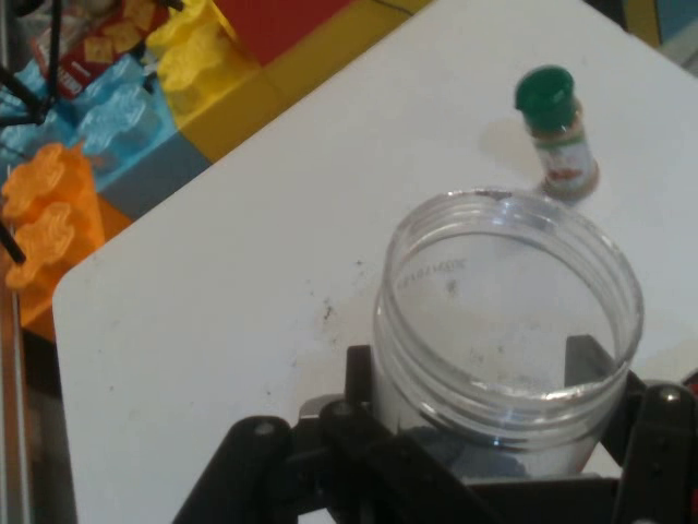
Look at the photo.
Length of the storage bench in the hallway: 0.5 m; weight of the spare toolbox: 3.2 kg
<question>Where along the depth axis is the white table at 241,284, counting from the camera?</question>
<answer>Approx. 586 millimeters.</answer>
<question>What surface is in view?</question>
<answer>A white tabletop</answer>
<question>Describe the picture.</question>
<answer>A black gripper is around a clear, open jar over a white table, with a small green-capped bottle nearby and colorful toy-like blocks at the upper left.</answer>
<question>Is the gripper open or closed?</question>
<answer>The gripper is open around the jar.</answer>
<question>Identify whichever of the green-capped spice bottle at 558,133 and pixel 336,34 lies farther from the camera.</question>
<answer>Pixel 336,34.</answer>
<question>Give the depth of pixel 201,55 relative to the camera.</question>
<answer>Approx. 953 millimeters.</answer>
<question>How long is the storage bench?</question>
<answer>0.5 m</answer>
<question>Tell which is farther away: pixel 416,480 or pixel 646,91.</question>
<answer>Pixel 646,91.</answer>
